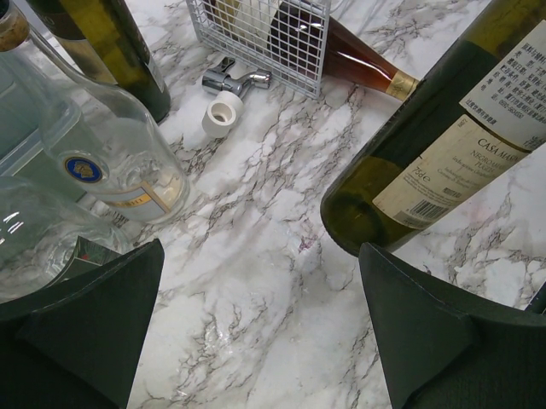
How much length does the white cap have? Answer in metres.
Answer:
I'd put the white cap at 0.058 meters.
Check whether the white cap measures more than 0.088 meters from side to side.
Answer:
Nope.
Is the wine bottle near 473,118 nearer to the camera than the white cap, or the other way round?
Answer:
The wine bottle sits closer.
